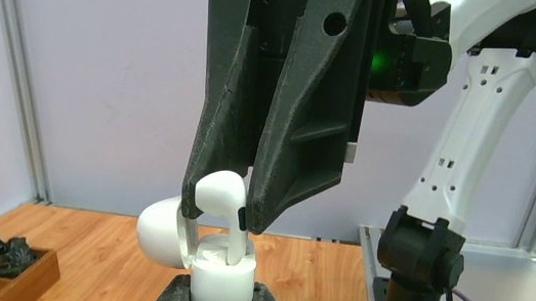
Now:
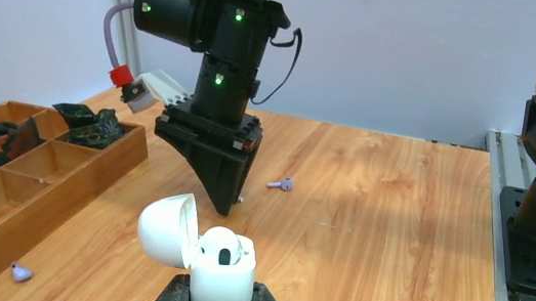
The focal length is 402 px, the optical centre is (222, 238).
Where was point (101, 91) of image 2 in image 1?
[8, 210]
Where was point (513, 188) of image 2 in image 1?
[382, 278]
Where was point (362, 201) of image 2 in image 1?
out of view
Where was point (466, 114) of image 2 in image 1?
[340, 214]
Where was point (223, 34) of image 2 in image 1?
moved
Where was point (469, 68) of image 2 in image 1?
hidden
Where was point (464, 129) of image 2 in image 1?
[340, 226]
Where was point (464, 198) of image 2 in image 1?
[345, 290]
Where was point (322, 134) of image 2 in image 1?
hidden
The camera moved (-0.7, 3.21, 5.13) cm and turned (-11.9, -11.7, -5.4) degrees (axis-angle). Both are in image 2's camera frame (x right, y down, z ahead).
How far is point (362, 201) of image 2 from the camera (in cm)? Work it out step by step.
In image 1: out of view, so can't triangulate
Depth ≈ 49.5 cm
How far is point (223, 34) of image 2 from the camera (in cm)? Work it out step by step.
In image 1: it moved, so can't triangulate
Depth ≈ 36.0 cm
